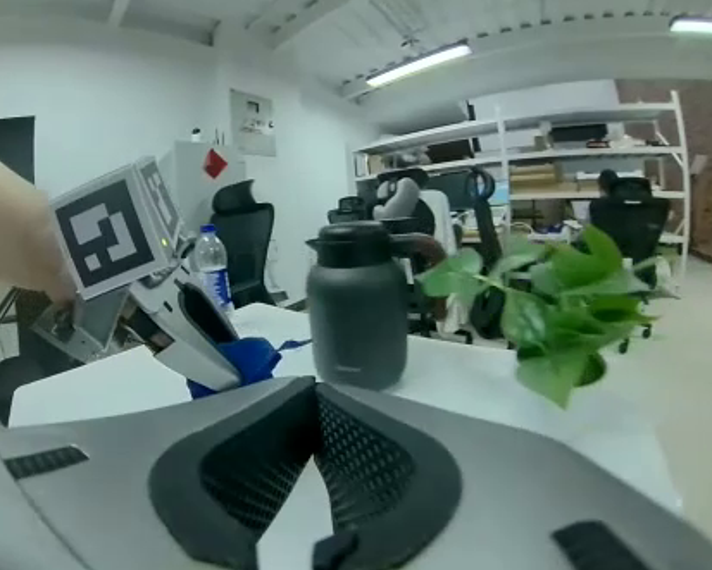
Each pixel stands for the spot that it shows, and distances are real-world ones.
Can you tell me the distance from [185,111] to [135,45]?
0.702 metres

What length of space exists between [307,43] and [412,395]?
3.278 meters

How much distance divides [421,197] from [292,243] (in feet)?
5.212

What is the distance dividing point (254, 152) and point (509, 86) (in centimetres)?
329.8

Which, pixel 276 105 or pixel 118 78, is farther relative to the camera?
pixel 276 105

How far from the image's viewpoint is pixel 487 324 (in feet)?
3.927

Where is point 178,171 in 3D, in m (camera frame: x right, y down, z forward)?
(-1.034, -0.650, 1.208)

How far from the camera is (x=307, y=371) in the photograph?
0.394 m

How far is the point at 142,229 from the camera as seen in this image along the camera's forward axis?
115mm

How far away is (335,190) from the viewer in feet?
10.493

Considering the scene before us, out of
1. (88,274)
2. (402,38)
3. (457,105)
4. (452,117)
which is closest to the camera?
(88,274)

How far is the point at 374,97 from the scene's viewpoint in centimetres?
347.2

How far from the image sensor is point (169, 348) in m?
0.159

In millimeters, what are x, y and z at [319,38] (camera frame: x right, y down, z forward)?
(-306, -2602, 2011)

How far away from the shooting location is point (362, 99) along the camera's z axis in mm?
3576

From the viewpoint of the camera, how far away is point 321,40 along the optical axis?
2.040m

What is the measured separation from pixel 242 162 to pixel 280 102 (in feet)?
3.704

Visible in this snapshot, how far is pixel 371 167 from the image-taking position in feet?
10.936

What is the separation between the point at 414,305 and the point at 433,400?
51.04 inches

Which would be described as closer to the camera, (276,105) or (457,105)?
(276,105)

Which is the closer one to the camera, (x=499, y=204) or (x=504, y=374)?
(x=504, y=374)

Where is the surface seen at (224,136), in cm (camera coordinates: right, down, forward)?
(-105.1, -119.6, 172.2)

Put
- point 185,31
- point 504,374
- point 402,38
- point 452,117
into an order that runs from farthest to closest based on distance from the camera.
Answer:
1. point 452,117
2. point 402,38
3. point 185,31
4. point 504,374
